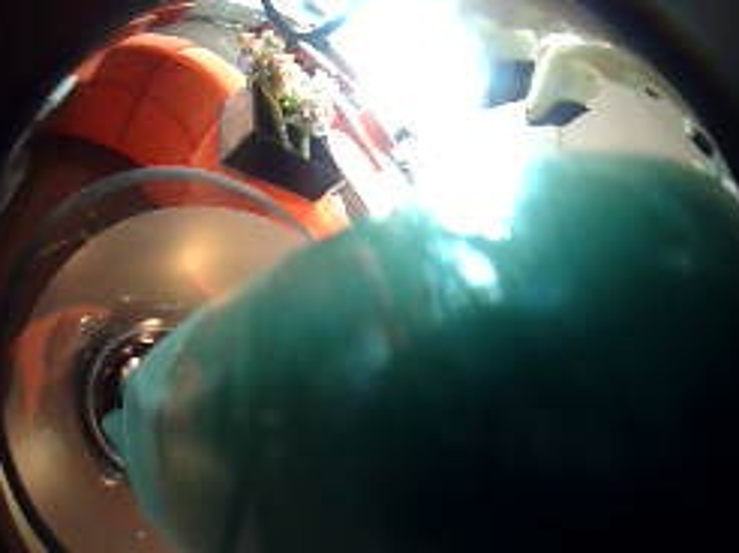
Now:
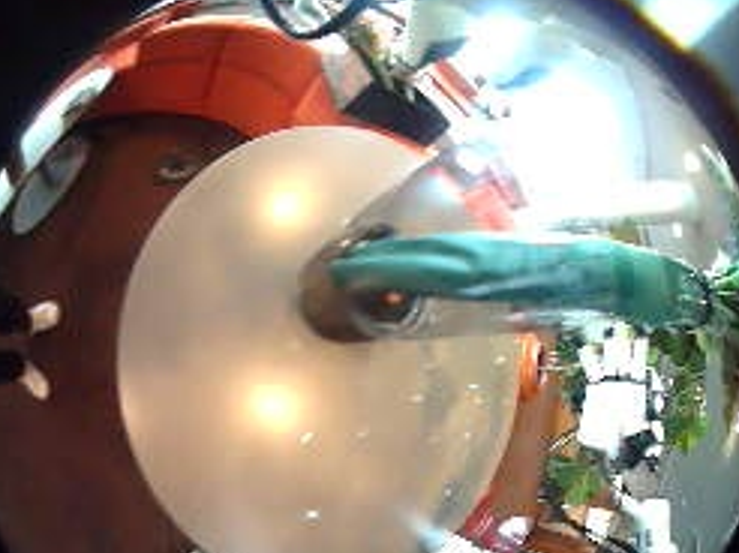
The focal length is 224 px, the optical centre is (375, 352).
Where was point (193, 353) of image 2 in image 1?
out of view
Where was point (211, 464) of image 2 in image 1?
out of view
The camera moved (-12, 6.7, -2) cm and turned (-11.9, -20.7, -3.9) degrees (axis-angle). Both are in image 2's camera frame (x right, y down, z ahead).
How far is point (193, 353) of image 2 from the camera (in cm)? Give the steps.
Match in image 1: out of view, so can't triangulate
Estimated depth ~ 17.3 cm
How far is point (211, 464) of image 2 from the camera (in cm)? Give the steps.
Match in image 1: out of view, so can't triangulate
Estimated depth ~ 17.6 cm
